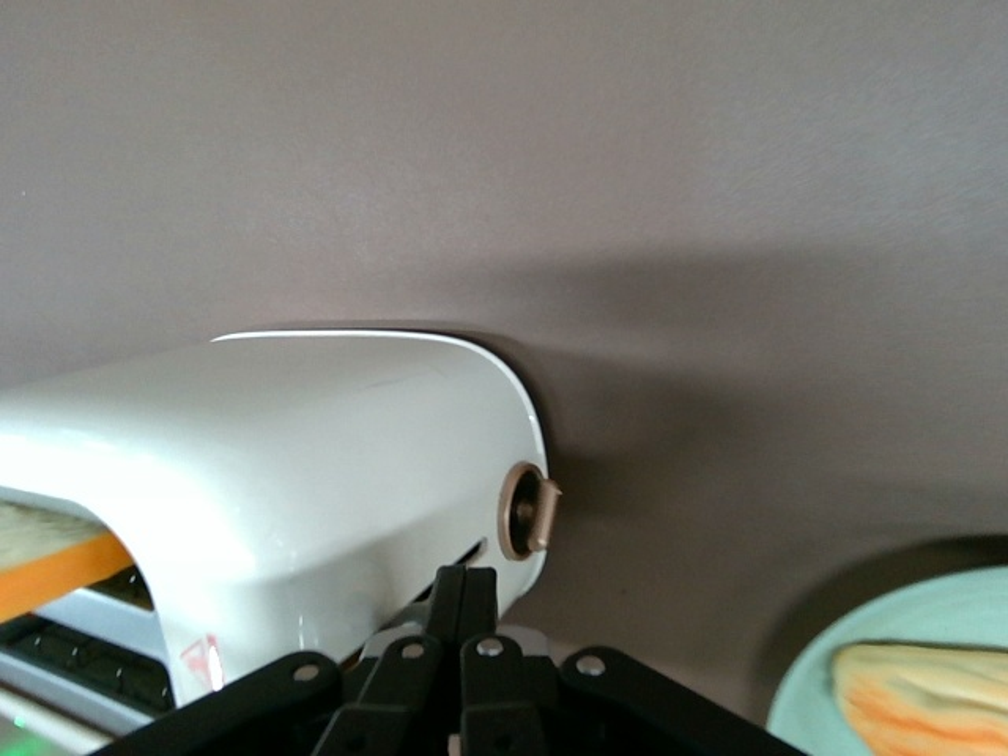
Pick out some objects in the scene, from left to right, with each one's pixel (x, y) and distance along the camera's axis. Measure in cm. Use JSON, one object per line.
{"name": "toy bread slice", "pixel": [44, 555], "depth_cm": 17.0}
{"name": "white toaster", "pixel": [270, 495], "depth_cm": 15.5}
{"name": "toy bread slice", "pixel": [900, 700], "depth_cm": 21.0}
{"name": "light green plate", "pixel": [970, 607], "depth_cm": 21.6}

